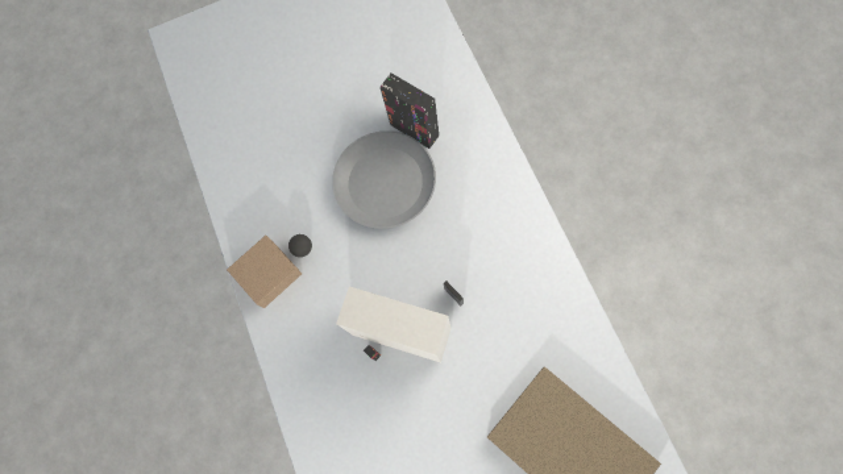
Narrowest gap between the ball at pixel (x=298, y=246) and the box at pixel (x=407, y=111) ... 27.1 cm
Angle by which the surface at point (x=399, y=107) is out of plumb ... 1 deg
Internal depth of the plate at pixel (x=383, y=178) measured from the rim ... 2.0 cm
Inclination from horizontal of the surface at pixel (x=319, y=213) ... 0 deg
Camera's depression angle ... 73 deg
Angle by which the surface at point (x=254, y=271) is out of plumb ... 90 deg
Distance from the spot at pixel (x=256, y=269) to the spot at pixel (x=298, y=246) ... 8.4 cm
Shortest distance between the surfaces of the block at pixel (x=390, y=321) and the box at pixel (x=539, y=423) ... 13.7 cm
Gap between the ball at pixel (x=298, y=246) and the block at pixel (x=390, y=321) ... 13.4 cm
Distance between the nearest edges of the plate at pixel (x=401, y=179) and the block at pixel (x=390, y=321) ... 13.3 cm
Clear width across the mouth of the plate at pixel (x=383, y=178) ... 18.9 cm
